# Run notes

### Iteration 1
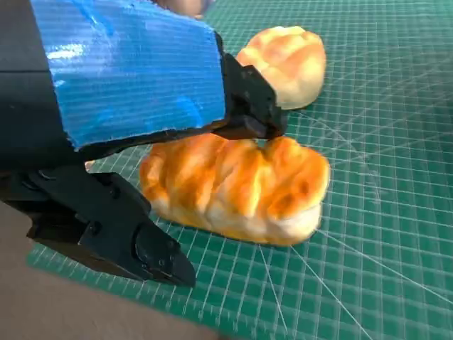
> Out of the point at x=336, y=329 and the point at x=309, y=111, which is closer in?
point at x=336, y=329

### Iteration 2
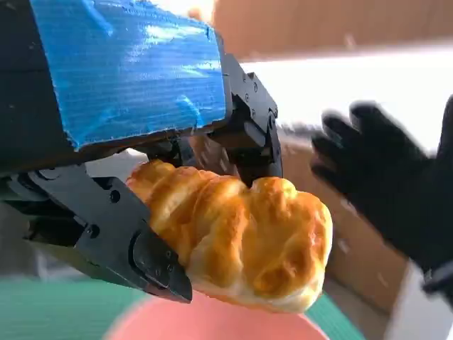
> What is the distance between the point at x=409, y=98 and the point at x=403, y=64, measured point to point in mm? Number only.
184
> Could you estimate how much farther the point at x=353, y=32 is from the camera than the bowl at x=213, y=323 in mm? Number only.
1286
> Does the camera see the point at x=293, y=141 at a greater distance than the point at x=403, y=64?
Yes.

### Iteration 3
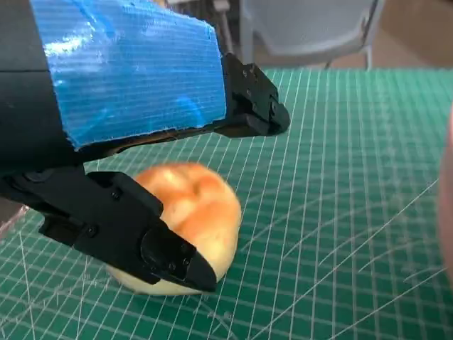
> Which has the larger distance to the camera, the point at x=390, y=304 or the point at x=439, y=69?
point at x=439, y=69
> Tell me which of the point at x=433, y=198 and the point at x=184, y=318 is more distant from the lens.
point at x=433, y=198

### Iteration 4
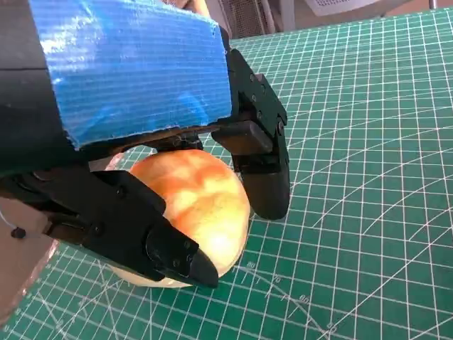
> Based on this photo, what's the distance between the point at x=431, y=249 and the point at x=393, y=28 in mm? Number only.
203
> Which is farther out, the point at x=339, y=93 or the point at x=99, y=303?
point at x=339, y=93
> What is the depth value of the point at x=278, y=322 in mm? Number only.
123

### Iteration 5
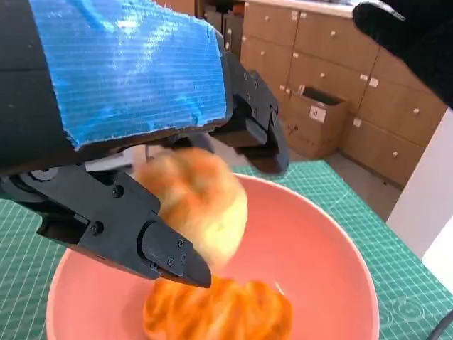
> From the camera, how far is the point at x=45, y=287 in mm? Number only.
254

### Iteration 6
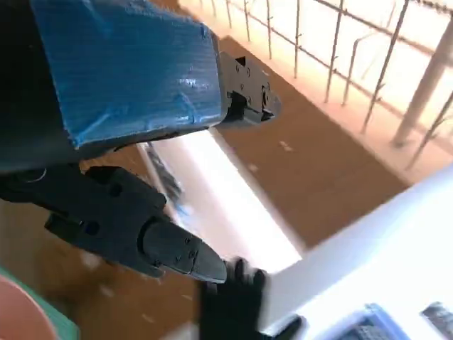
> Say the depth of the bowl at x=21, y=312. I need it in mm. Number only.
292
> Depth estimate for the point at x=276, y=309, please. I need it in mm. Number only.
836
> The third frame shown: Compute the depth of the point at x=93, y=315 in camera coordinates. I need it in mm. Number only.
146
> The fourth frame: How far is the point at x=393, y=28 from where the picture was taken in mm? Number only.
239
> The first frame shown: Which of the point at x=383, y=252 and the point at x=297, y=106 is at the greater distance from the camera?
point at x=297, y=106
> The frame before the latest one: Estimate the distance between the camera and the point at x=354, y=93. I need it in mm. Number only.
1636
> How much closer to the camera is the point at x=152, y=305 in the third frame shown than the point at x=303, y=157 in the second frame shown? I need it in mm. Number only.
1857
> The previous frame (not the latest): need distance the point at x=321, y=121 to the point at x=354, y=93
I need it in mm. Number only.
244
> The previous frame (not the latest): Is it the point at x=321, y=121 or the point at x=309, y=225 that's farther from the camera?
point at x=321, y=121
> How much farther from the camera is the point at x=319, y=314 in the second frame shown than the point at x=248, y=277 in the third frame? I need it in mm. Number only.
271
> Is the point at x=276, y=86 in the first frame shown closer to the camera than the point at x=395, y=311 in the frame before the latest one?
Yes.
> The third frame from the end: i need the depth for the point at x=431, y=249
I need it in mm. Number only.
123
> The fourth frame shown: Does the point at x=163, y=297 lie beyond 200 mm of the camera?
No.
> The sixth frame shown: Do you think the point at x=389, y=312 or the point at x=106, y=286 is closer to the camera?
point at x=389, y=312
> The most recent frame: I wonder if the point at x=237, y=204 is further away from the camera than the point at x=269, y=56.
No.
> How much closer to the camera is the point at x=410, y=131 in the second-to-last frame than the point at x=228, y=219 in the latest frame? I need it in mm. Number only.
538
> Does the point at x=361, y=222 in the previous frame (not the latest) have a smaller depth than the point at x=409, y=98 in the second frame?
Yes.
